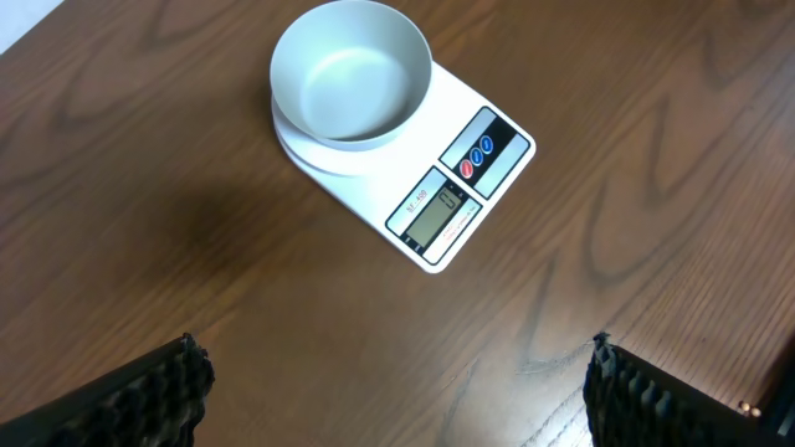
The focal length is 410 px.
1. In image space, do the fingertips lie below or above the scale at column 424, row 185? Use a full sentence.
The fingertips appear below the scale at column 424, row 185 in the photo.
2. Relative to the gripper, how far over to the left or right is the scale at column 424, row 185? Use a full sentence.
Lining my fingers up with the scale at column 424, row 185 takes a sideways move of 0.020 m to the right.
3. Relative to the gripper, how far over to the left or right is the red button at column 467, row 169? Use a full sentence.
Lining my fingers up with the red button at column 467, row 169 takes a sideways move of 0.058 m to the right.
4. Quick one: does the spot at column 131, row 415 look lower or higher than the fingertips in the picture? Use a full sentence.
The spot at column 131, row 415 is lower in the picture.
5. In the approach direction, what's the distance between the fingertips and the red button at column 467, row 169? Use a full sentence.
The forward distance from the fingertips along the gripper's axis to the red button at column 467, row 169 is 0.263 m.
